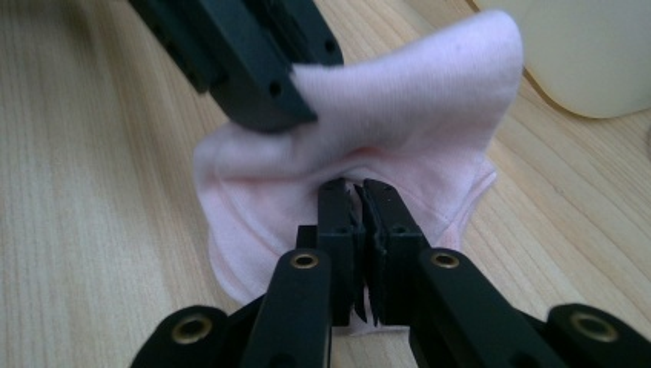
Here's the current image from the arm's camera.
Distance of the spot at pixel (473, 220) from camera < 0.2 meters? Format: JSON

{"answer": true}

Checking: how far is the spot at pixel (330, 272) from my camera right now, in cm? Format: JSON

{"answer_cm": 5.6}

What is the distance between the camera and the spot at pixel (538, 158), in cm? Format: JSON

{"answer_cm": 14.4}

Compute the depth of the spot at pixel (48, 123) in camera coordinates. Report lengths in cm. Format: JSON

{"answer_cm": 12.5}

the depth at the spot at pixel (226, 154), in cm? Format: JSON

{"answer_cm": 9.1}

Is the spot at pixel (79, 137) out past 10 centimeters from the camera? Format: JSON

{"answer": true}

